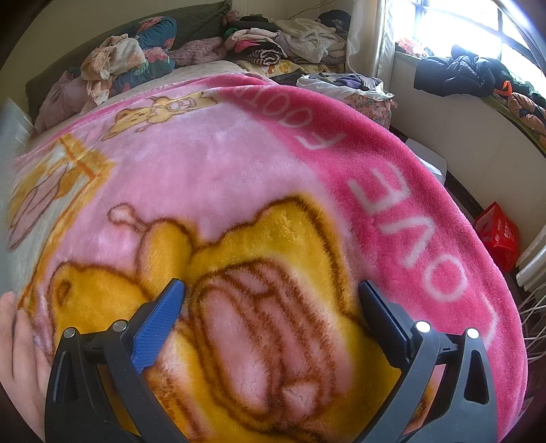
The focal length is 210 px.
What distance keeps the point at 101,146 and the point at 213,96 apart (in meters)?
0.197

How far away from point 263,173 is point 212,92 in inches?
10.71

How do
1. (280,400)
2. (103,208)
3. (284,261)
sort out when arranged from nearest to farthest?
(280,400)
(284,261)
(103,208)

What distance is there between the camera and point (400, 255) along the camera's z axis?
0.100m

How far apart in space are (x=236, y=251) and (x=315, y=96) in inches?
7.41

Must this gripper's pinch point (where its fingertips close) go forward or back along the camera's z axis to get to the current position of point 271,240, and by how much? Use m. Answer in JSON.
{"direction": "back", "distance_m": 0.020}

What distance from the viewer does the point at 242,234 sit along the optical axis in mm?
114

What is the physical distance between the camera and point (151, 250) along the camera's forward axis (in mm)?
105

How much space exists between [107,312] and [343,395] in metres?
0.116

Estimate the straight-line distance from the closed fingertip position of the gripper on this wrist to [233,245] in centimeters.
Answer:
3.8

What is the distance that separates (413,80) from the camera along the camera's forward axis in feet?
2.873

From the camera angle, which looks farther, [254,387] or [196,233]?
[196,233]

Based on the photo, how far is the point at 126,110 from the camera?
310 millimetres

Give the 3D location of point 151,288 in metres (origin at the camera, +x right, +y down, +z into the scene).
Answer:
(-0.061, 0.033, 0.090)

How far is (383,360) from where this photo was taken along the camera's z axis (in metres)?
0.068

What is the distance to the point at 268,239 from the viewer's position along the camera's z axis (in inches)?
4.34

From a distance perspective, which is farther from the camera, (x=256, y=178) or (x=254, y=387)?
(x=256, y=178)

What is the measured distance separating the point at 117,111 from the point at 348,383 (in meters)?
0.592

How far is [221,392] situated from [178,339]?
0.030m

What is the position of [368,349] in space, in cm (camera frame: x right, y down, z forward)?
(4.2, 5.5, 7.2)

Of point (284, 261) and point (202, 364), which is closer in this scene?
point (202, 364)

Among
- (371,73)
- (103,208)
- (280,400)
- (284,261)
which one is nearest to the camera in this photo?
(280,400)

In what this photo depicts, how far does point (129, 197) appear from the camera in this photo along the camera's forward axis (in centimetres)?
13.3

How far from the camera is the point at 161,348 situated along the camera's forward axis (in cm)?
7.0

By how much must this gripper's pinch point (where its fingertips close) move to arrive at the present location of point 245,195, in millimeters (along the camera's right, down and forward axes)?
(-18, -55, 5)

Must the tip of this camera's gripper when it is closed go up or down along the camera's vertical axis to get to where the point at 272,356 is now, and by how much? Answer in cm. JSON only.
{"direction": "down", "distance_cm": 1.8}

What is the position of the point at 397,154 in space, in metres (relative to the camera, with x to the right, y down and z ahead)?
(0.100, -0.055, 0.138)
